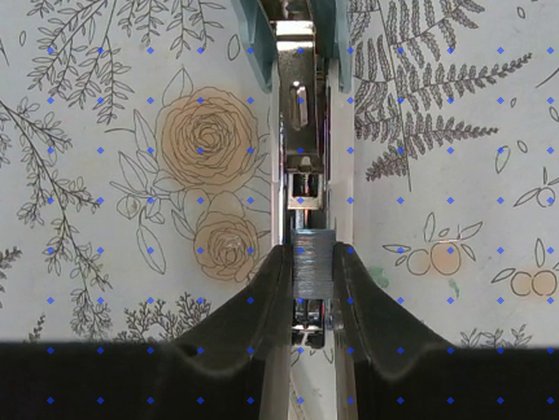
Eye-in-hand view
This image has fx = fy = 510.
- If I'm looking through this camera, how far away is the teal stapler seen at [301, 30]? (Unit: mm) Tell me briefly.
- The teal stapler seen at [301, 30] is at a depth of 127 mm.
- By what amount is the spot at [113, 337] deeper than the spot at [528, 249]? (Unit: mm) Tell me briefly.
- Measured from the camera, the spot at [113, 337] sits behind the spot at [528, 249] by 34 mm.
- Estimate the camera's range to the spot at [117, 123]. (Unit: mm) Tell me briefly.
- The camera sees the spot at [117, 123] at a depth of 200 mm.
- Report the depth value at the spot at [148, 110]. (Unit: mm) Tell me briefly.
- Seen from the camera, the spot at [148, 110] lies at a depth of 197 mm.
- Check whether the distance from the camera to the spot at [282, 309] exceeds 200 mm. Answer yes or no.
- no
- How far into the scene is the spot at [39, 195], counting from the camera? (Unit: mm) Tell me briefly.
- The distance between the lens and the spot at [39, 195] is 210 mm.
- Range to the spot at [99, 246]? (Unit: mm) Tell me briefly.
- The distance from the camera to the spot at [99, 246] is 208 mm.
